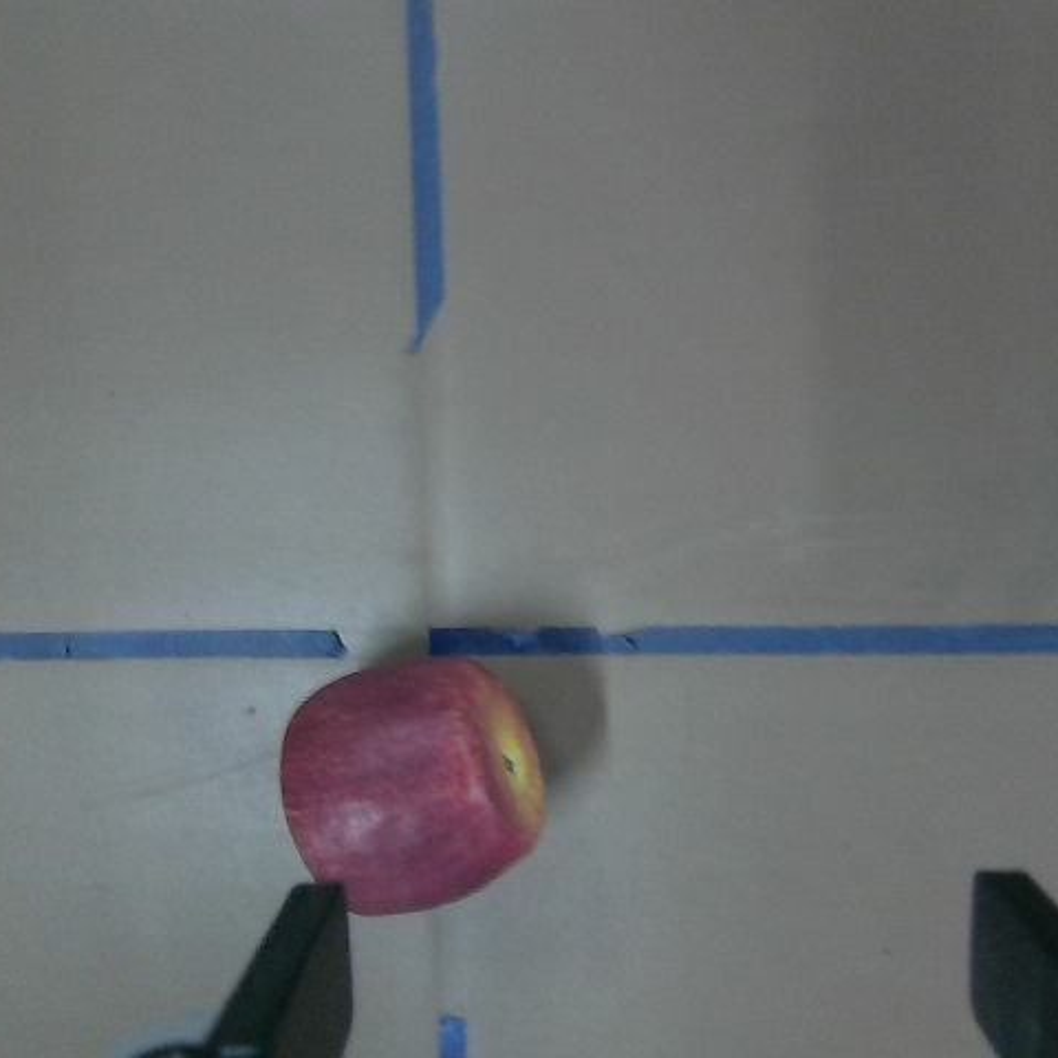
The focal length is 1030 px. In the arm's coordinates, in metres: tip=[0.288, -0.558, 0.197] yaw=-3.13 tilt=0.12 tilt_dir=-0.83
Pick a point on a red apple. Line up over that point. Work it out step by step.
Red apple: pixel (408, 761)
Where the gripper would land: (658, 681)
Offset right in the picture ≈ -0.074 m
Offset up in the picture ≈ -0.013 m
Picture right, in the arm's axes = (cos(yaw), sin(yaw)) = (cos(-3.13), sin(-3.13)) = (-1.000, -0.012)
Picture up, in the arm's axes = (-sin(yaw), cos(yaw)) = (0.012, -1.000)
Move = offset right × picture right + offset up × picture up = -0.074 × (-1.000, -0.012) + (-0.013) × (0.012, -1.000) = (0.074, 0.014) m
New position = tip + move = (0.288, -0.558) + (0.074, 0.014) = (0.362, -0.544) m
Length of the move = √(0.074² + 0.014²) = 0.075 m
Lined up before moving (within 0.02 m)? 0.075 ≥ 0.02, so no
